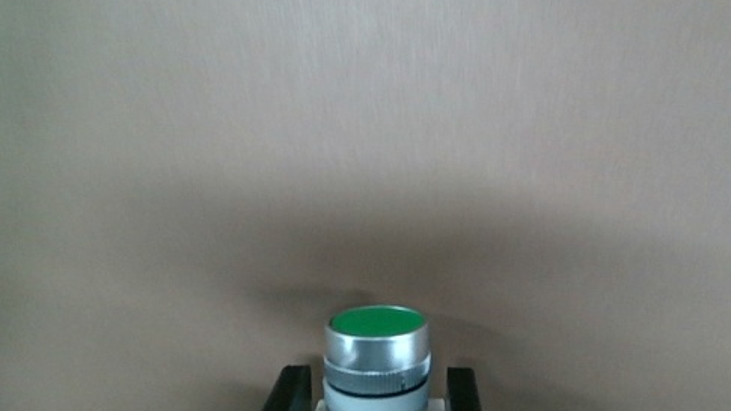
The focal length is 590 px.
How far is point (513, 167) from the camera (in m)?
0.168
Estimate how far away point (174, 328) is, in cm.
17.0
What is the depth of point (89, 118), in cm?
16.4
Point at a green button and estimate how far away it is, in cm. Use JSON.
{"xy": [376, 321], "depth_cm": 15.1}
